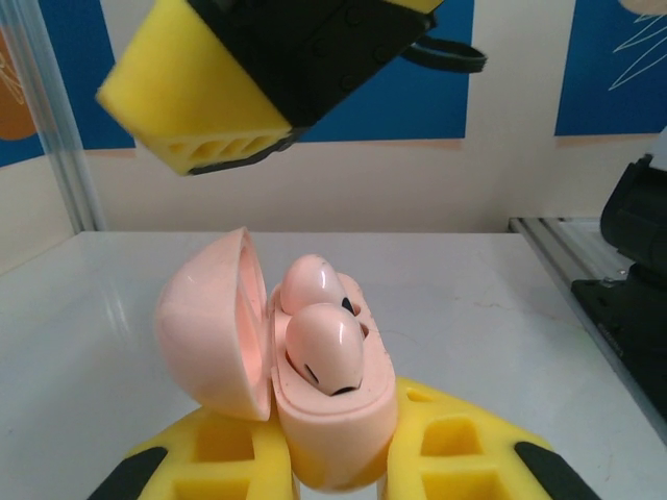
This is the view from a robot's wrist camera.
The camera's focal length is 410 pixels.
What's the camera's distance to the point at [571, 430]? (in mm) around 278 mm
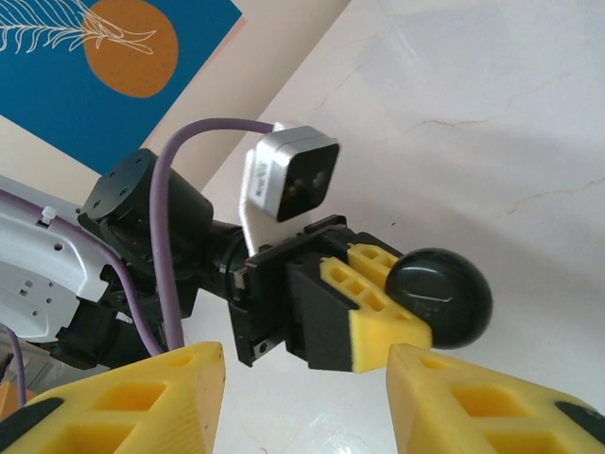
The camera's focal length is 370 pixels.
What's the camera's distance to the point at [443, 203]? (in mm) around 328 mm
